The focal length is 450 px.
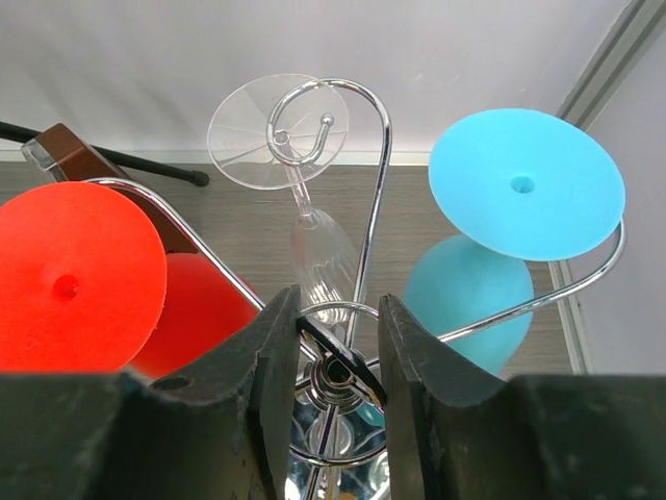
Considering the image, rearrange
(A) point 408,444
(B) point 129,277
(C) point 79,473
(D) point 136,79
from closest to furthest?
(C) point 79,473
(A) point 408,444
(B) point 129,277
(D) point 136,79

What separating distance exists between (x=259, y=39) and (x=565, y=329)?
464mm

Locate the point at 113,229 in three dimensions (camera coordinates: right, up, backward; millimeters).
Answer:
(-76, 7, -158)

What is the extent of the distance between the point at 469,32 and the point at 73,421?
520 mm

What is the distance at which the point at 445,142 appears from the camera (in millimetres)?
187

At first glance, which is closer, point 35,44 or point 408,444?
point 408,444

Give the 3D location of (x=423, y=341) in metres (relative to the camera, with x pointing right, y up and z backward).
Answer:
(0.020, -0.020, -0.098)

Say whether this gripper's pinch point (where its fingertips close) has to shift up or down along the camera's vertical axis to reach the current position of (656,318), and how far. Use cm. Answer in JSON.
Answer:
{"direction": "down", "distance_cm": 4.9}

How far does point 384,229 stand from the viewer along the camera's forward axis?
21.96 inches

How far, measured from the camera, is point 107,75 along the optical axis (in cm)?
50.8

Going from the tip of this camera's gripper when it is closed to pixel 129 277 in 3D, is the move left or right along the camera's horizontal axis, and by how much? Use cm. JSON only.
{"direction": "left", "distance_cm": 7.1}

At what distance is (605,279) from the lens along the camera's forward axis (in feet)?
1.634

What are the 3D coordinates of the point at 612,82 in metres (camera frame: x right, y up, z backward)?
(0.308, 0.184, -0.481)

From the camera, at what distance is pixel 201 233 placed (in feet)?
1.808

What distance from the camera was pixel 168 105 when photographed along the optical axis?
0.549 meters

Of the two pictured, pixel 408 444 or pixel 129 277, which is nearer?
pixel 408 444

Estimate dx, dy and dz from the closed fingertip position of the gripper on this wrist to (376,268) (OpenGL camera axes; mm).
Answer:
(49, -4, -384)

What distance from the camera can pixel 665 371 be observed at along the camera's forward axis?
16.10 inches

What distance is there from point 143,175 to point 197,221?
0.098m

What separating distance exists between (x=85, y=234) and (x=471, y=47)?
45.4cm

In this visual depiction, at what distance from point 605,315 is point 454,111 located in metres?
0.300

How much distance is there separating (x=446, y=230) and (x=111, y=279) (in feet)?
1.514

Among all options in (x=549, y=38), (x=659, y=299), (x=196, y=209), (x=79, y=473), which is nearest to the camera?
(x=79, y=473)

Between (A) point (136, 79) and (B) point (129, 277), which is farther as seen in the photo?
(A) point (136, 79)

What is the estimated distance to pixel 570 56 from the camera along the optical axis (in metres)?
0.492

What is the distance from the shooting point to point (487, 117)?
19.3cm

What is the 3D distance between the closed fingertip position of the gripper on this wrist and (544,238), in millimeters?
74
